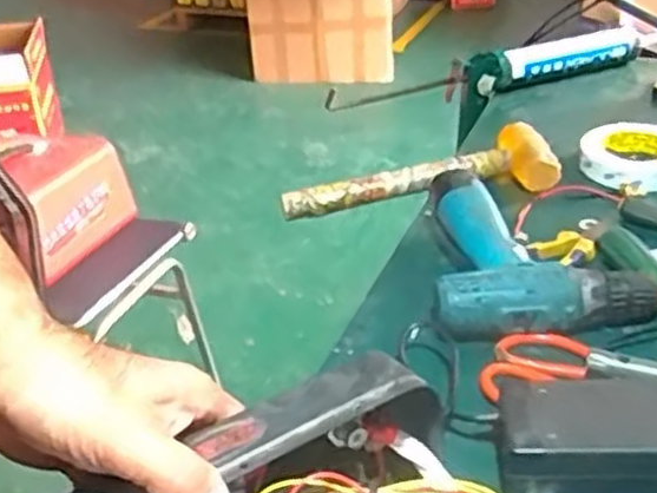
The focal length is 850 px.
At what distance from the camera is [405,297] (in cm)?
76.8

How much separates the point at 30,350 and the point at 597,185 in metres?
0.706

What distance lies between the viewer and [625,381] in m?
0.599

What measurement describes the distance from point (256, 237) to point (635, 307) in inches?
63.43

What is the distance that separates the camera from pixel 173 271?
1.473m

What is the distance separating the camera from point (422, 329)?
68.5cm

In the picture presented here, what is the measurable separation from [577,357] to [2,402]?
45.8 centimetres

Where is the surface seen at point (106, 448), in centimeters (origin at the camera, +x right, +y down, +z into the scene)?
(-9.4, 8.6, 36.9)

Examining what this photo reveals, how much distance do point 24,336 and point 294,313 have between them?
1.691 meters

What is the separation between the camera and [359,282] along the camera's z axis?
6.673ft

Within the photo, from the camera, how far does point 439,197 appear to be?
81.2 cm

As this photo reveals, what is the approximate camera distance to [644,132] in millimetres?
966

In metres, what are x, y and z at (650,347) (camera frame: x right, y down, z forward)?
(0.269, 0.084, 0.702)

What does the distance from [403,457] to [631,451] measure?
16.6 centimetres

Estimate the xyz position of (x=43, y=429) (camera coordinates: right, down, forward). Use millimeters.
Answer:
(-122, 78, 373)

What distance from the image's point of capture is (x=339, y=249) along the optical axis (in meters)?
2.149

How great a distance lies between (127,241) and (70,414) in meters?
1.155

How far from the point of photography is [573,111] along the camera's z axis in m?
1.181
